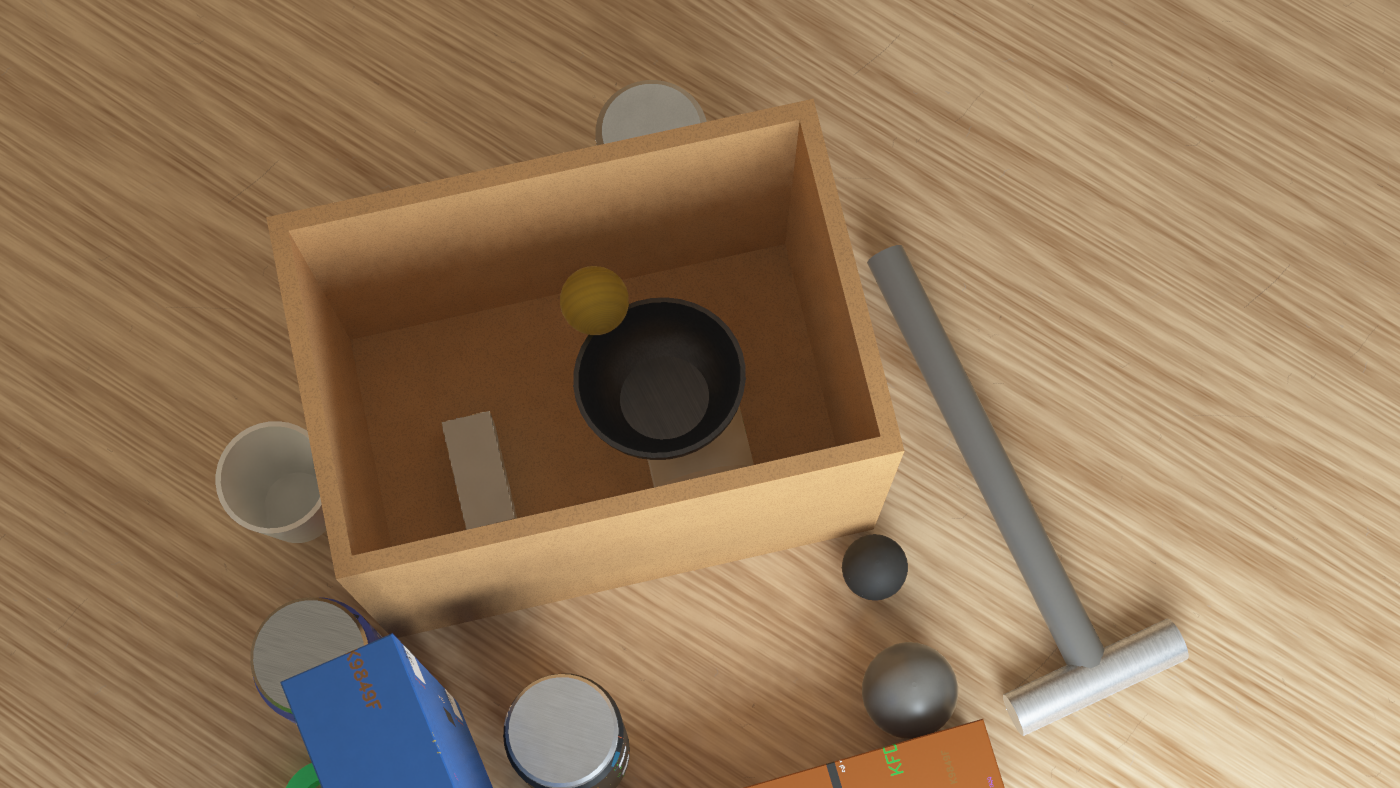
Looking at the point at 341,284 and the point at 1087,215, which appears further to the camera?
the point at 1087,215

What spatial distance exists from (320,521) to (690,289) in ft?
0.895

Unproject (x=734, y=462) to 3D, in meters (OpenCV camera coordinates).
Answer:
(0.020, 0.041, 1.334)

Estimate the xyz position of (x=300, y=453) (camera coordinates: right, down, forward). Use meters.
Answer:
(-0.240, 0.036, 1.352)

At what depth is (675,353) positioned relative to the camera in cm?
134.0

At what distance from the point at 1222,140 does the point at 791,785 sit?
0.505 metres

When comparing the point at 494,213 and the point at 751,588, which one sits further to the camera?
the point at 751,588

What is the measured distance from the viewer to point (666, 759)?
1349 millimetres

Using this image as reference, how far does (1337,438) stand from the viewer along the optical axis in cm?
139.7

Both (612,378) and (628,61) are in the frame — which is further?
(628,61)

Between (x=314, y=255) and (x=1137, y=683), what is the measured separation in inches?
21.69

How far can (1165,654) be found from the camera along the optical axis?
1.339 meters

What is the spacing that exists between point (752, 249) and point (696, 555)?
8.28 inches

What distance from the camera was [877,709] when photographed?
4.309ft

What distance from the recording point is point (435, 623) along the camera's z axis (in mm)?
1349

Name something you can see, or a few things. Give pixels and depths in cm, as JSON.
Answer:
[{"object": "hammer", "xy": [1020, 526], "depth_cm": 135.8}, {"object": "bowl", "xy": [660, 379], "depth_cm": 133.6}]

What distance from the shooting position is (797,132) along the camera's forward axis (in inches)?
48.55

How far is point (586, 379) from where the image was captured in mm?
1316
